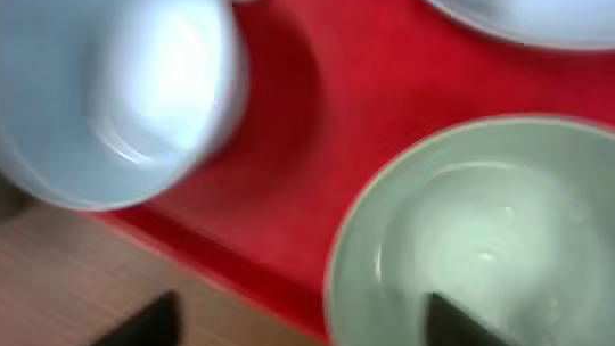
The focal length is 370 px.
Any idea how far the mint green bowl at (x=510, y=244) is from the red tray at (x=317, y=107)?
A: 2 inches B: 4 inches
B: 4 inches
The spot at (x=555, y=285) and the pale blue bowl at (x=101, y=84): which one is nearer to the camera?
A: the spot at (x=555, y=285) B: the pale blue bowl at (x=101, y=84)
A: the spot at (x=555, y=285)
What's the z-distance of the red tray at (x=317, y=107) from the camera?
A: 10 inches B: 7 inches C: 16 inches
B: 7 inches
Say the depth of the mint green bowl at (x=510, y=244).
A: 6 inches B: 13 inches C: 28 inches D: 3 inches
A: 6 inches
